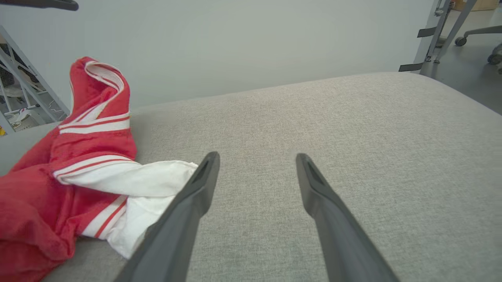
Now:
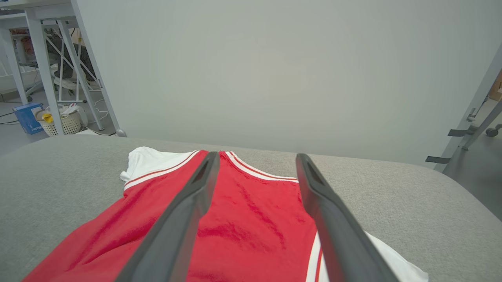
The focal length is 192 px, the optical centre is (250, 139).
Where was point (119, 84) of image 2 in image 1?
[52, 65]
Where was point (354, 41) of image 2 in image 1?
out of view
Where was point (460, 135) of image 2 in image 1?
[429, 34]
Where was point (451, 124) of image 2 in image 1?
[419, 24]
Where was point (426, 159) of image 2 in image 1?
[400, 69]
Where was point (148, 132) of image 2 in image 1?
hidden
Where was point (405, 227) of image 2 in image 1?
[383, 124]
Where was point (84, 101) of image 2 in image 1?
[36, 105]
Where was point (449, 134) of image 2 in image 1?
[419, 35]
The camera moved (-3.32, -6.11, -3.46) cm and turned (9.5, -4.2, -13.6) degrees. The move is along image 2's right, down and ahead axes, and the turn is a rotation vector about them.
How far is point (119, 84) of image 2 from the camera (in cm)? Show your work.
In image 1: (52, 65)
Lens distortion: too large to triangulate
Depth ≈ 66.5 cm
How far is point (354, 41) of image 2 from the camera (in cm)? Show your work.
In image 1: out of view, so can't triangulate
Depth ≈ 44.7 cm
